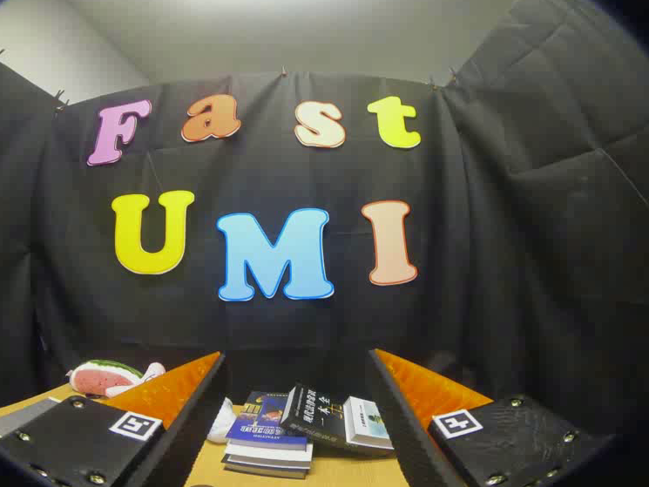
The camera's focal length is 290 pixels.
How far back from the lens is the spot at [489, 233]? 86.9 centimeters
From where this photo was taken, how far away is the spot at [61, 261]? 76.0 centimeters
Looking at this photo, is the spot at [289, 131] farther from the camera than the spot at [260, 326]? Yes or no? Yes
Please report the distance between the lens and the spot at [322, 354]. 84.0 centimeters
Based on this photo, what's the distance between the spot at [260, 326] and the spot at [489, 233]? 83.2 centimeters
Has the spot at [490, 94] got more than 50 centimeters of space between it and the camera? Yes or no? Yes
